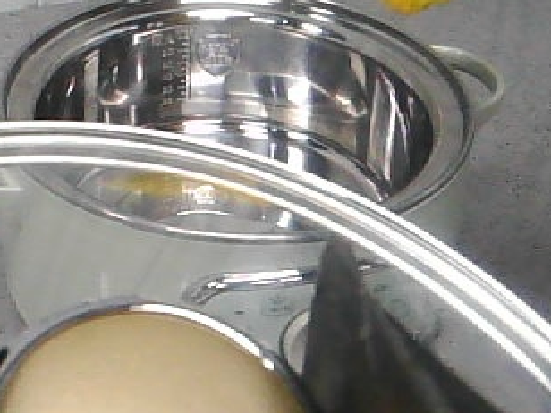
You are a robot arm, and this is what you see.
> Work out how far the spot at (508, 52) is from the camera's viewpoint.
I'd estimate 77.9 cm.
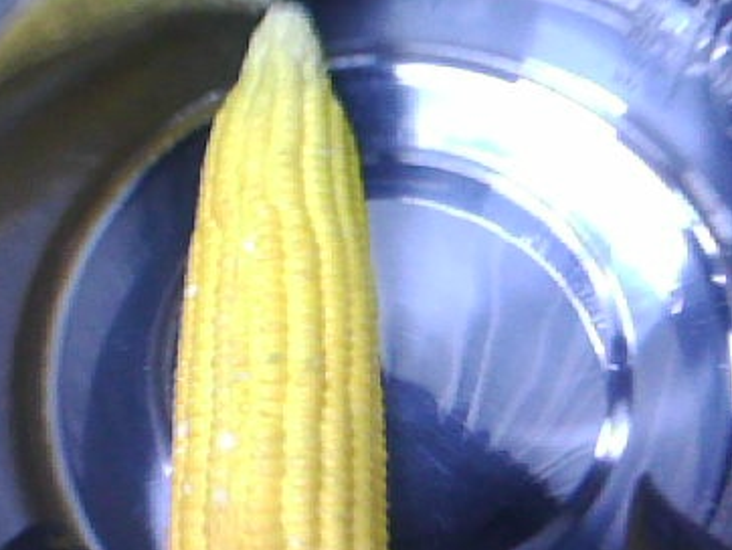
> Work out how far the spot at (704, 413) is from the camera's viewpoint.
I'd estimate 25.0 cm.
